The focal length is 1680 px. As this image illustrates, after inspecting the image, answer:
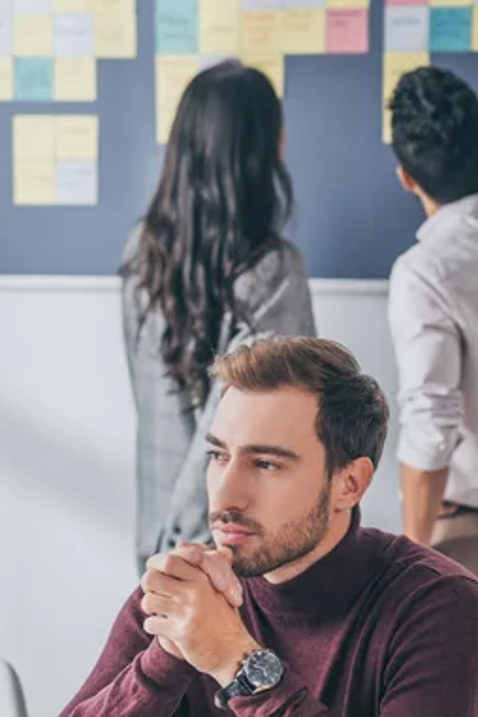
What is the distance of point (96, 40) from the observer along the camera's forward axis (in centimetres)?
347

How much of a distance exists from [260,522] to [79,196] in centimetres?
171

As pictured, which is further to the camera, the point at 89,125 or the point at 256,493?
the point at 89,125

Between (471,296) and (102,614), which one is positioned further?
(102,614)

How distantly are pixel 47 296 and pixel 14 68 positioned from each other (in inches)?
19.0

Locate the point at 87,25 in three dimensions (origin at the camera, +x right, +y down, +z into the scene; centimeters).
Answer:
(-31, -69, 347)

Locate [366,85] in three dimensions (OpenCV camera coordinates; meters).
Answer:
(0.26, -0.55, 3.35)

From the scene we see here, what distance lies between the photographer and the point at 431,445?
299 cm

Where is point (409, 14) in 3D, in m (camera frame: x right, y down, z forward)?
(0.34, -0.68, 3.31)

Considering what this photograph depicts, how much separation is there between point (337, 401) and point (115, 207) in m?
1.60

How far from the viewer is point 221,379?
201cm

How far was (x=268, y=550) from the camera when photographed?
1910 mm

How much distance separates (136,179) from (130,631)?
1.60 meters

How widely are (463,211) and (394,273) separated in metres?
0.17

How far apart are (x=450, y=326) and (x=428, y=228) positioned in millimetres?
208

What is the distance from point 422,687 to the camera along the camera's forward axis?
1.82 meters

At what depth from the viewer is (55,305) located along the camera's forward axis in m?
3.54

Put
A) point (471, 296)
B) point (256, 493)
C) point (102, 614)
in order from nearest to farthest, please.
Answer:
point (256, 493) → point (471, 296) → point (102, 614)

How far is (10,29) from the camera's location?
3510 mm

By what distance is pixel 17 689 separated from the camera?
2.44 metres

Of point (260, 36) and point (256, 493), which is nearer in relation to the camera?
point (256, 493)

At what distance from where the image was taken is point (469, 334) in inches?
119

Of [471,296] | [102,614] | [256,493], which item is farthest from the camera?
[102,614]
